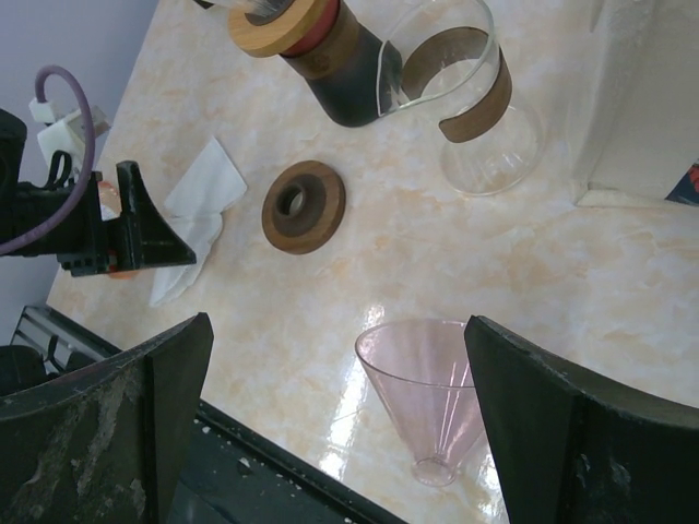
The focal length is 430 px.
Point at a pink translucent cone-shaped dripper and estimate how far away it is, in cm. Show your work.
Position in the image: (413, 359)
Edge pixels: (407, 321), (437, 485)
Apparent size = sqrt((437 - 407)^2 + (485 - 321)^2) = 167 px
True size: about 12.7 cm
Distance = focal length * true size / apparent size = 430 * 12.7 / 167 = 32.7 cm
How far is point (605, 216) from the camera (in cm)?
30.2
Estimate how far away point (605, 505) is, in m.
0.072
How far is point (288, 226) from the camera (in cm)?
43.4
